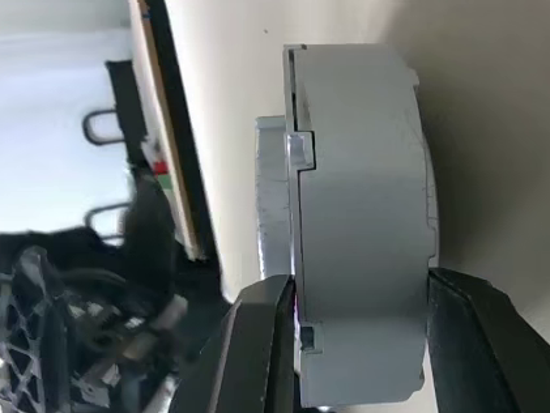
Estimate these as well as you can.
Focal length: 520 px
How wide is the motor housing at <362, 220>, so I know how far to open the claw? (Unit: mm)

approx. 36 mm

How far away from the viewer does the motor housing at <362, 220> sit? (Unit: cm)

approx. 9.1 cm

